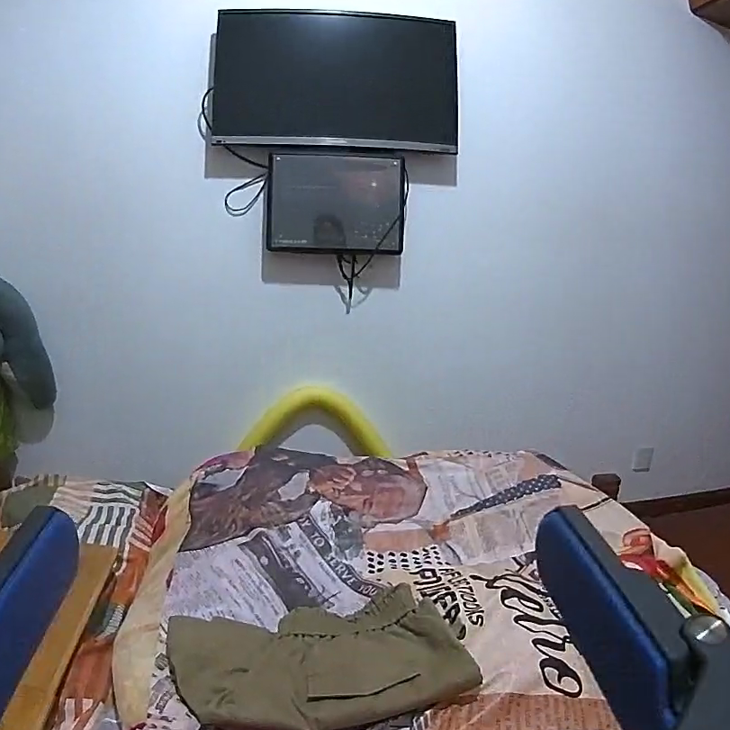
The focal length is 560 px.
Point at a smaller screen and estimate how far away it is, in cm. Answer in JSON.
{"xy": [337, 202], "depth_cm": 156.0}
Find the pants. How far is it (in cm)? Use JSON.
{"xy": [328, 666], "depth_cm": 53.5}
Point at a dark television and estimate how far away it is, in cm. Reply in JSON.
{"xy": [337, 76], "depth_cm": 149.1}
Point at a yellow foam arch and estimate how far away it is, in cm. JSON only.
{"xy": [319, 401], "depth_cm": 172.0}
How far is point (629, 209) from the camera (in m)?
1.66
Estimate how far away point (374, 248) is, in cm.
159.1
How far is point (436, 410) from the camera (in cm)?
177.2
